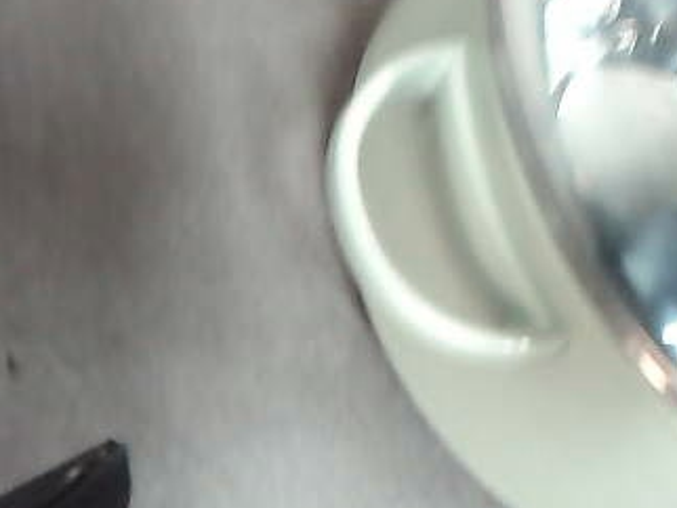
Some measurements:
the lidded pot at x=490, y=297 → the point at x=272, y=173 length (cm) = 13.7
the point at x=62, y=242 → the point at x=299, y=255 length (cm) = 7.2
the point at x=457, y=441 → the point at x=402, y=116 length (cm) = 10.1
